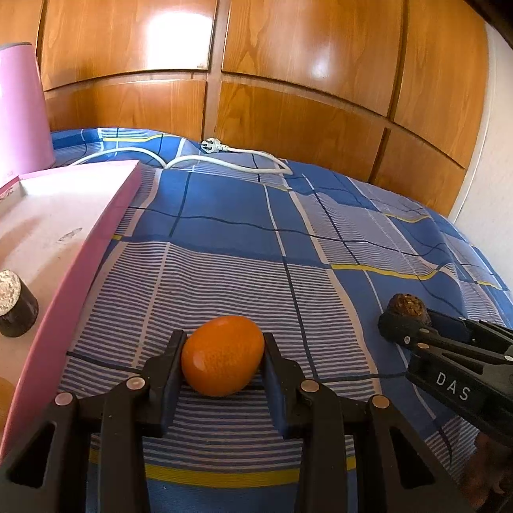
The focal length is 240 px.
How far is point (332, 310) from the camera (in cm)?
15.5
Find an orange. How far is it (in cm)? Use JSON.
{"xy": [222, 355], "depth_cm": 9.2}
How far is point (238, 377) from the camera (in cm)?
9.2
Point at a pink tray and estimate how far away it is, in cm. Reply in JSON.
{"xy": [66, 315], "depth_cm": 10.2}
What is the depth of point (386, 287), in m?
0.184
